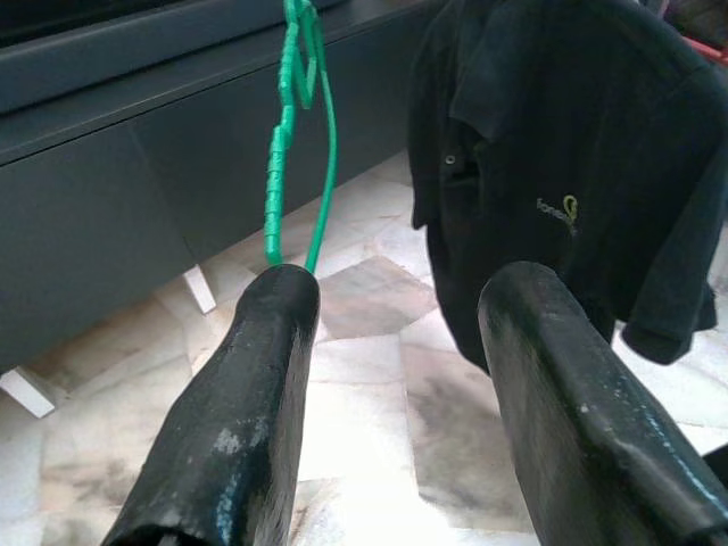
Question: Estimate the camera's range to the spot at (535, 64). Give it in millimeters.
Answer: About 358 millimeters from the camera.

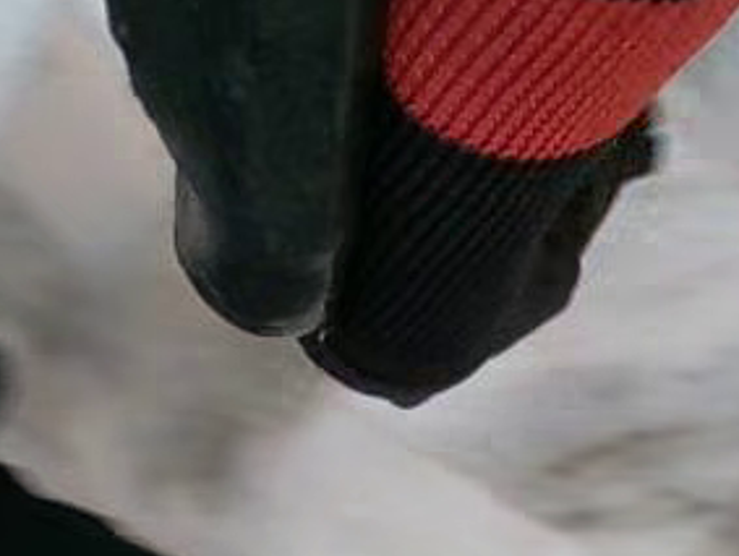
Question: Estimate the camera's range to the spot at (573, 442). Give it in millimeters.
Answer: About 809 millimeters from the camera.

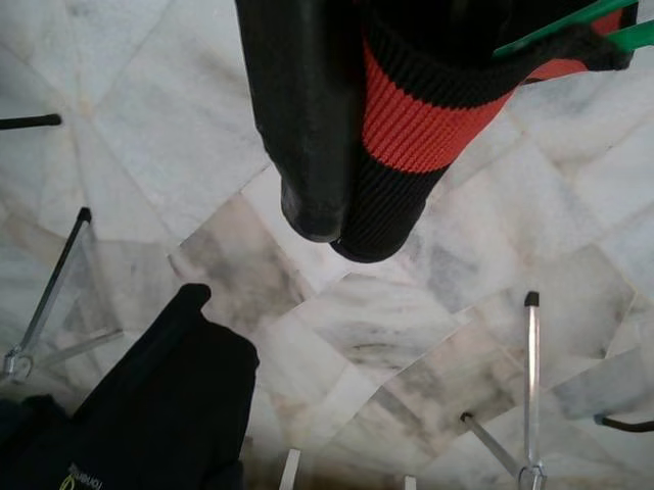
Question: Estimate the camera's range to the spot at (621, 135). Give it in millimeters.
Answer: About 690 millimeters from the camera.

